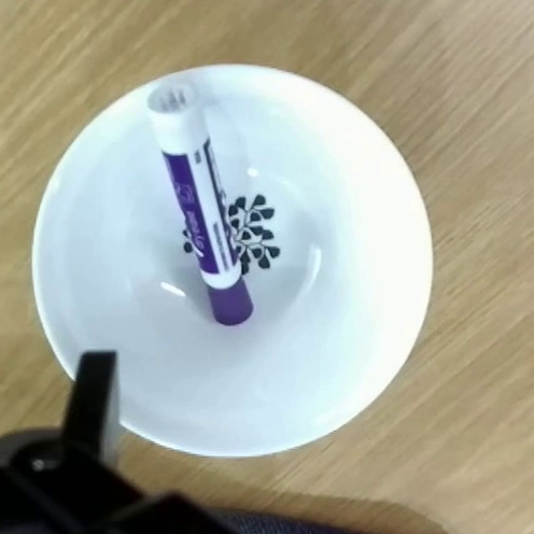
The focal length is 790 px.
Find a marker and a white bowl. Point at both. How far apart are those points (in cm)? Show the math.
Marker: at (205, 212), depth: about 29.2 cm
White bowl: at (377, 244), depth: about 30.4 cm
Difference across the image: about 6.8 cm
Depth difference = 30.4 - 29.2 = 1.2 cm
Distance = sqrt(difference across the image^2 + depth difference^2) = sqrt(6.8^2 + 1.2^2) = 6.9 cm
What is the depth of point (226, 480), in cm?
38.7
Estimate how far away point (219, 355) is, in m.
0.343
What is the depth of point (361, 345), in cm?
30.9
